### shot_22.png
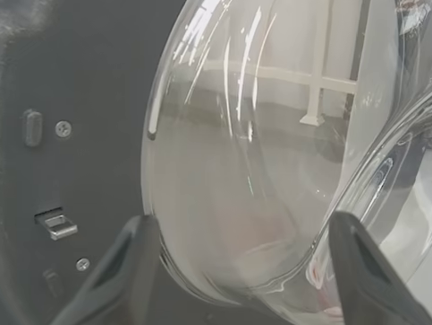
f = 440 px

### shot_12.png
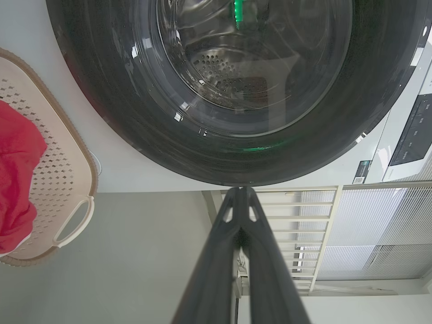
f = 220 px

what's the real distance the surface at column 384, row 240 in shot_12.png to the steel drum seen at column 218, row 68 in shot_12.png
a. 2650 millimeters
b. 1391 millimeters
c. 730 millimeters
a
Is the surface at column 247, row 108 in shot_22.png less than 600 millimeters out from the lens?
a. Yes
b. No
a
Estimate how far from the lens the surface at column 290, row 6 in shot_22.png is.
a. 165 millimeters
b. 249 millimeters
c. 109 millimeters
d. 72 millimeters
b
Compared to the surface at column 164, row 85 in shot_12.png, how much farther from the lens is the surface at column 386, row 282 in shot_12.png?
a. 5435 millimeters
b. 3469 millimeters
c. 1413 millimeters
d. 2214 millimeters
d
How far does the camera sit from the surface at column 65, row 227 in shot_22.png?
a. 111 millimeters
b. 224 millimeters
b
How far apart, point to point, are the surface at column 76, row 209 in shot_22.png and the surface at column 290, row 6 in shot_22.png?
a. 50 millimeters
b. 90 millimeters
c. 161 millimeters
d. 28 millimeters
c
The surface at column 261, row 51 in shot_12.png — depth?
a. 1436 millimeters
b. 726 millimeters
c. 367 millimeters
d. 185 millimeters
c
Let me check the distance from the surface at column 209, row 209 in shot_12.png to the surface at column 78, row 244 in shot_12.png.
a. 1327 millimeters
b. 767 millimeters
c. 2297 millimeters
a
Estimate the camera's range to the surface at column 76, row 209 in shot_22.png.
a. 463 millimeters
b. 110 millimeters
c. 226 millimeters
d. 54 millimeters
c
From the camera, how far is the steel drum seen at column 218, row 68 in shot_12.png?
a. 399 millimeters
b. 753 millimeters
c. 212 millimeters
a
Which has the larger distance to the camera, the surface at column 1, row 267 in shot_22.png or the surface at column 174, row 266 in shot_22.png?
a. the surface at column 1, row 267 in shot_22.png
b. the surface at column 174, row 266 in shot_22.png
b
